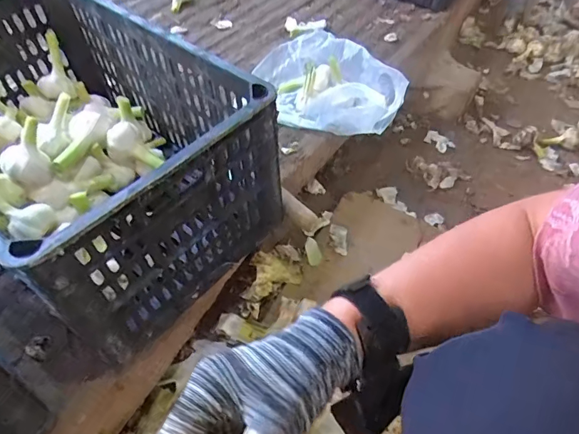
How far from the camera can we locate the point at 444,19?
1.069m

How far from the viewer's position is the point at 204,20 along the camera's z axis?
1072 millimetres

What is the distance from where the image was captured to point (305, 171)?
0.743m

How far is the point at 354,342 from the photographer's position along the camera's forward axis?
0.272 metres

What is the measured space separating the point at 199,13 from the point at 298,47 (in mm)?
373

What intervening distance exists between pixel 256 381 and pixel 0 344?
429 millimetres

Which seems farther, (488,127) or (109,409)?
(488,127)

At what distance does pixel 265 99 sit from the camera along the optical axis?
1.515 feet

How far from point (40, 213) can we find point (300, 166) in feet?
1.251

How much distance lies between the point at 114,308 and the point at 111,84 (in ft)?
1.408

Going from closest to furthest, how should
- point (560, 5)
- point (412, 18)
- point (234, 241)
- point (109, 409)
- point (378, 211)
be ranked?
point (109, 409) < point (234, 241) < point (378, 211) < point (412, 18) < point (560, 5)

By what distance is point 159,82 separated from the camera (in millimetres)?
620

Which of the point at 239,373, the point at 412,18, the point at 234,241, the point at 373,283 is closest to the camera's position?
the point at 239,373

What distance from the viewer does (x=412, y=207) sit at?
2.746ft

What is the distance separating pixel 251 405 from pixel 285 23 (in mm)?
957

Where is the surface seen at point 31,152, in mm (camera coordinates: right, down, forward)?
(-298, -75, 530)

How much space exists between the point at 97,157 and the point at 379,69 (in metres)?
0.485

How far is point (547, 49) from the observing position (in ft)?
3.527

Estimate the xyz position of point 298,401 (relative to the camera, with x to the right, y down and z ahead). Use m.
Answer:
(0.005, 0.100, 0.239)

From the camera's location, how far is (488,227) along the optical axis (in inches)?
12.79

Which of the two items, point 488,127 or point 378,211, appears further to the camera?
point 488,127

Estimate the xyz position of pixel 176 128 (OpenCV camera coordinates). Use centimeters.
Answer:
(-16.8, -13.2, 67.2)

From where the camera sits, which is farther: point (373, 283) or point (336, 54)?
point (336, 54)
